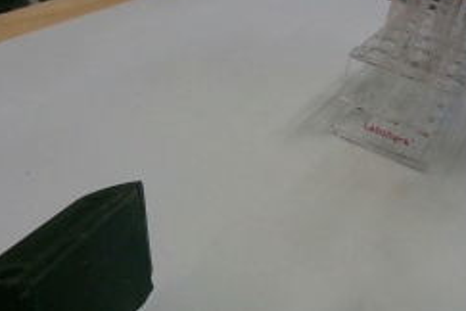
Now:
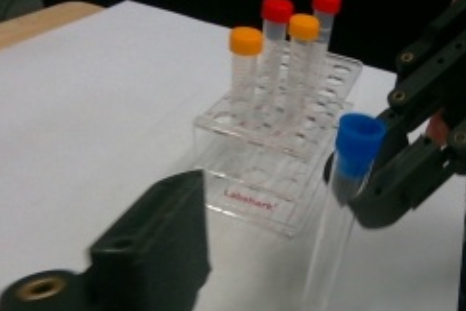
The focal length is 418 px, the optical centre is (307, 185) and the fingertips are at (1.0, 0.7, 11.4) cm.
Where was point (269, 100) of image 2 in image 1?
[417, 41]
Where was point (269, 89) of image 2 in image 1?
[419, 30]
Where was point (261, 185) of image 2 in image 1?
[402, 120]
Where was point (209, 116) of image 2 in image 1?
[364, 49]
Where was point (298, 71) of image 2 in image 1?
[448, 17]
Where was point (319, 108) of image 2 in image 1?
[464, 55]
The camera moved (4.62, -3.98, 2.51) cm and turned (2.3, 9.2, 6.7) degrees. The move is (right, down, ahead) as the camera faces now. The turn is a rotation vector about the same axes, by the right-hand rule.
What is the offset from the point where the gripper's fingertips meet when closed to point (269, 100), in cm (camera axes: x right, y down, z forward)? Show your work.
Match in image 1: (417, 41)
Lens distortion: small
Corrected for the turn = (417, 41) rotated by (-2.3, -9.2, -6.7) degrees = (331, 55)
Disparity in x = 331 − 269 = 62 px
Pixels from centre = 331 − 307 = 24 px
Depth = (focal length × move right − pixels from centre × move ahead) ÷ disparity = (418 × 4.62 − 24 × 2.51) ÷ 62 = (1931.16 − 60.24) ÷ 62 = 1870.92 ÷ 62 = 30.2 cm
Right of the camera = (x − centre x) × depth ÷ focal length = (269 − 307) × 30.2 ÷ 418 = -2.7 cm
Down from the camera = (y − centre y) × depth ÷ focal length = (100 − 185) × 30.2 ÷ 418 = -6.1 cm
From the fingertips = (right, down, depth) − fingertips = (-2.7, -6.1, 30.2) − (1.0, 0.7, 11.4) = (-3.7, -6.8, 18.8) cm
Would the fingertips close on that exact spot? no
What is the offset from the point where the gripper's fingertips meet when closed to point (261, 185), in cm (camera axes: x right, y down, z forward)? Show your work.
Match in image 1: (402, 120)
Lens distortion: small
Corrected for the turn = (402, 120) rotated by (-2.3, -9.2, -6.7) degrees = (326, 132)
Disparity in x = 326 − 261 = 65 px
Pixels from centre = 326 − 307 = 19 px
Depth = (focal length × move right − pixels from centre × move ahead) ÷ disparity = (418 × 4.62 − 19 × 2.51) ÷ 65 = (1931.16 − 47.69) ÷ 65 = 1883.47 ÷ 65 = 29.0 cm
Right of the camera = (x − centre x) × depth ÷ focal length = (261 − 307) × 29.0 ÷ 418 = -3.2 cm
Down from the camera = (y − centre y) × depth ÷ focal length = (185 − 185) × 29.0 ÷ 418 = 0.0 cm
From the fingertips = (right, down, depth) − fingertips = (-3.2, 0.0, 29.0) − (1.0, 0.7, 11.4) = (-4.2, -0.7, 17.6) cm
Would the fingertips close on that exact spot? no
